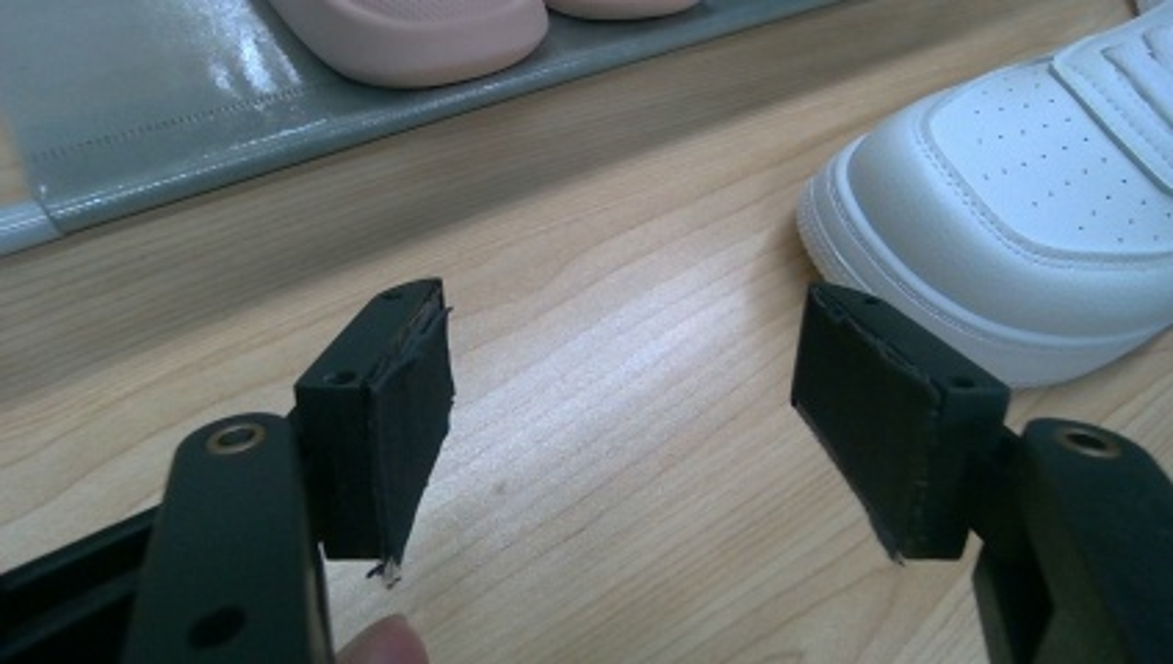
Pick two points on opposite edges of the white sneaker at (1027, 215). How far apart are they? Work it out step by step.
Physical size ≈ 10.1 cm
Edges: (971, 82), (1092, 368)
Size in pixels = √((1092 - 971)² + (368 - 82)²) = 311 px
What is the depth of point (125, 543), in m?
0.064
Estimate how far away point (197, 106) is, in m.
0.190
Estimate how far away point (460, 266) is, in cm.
18.6
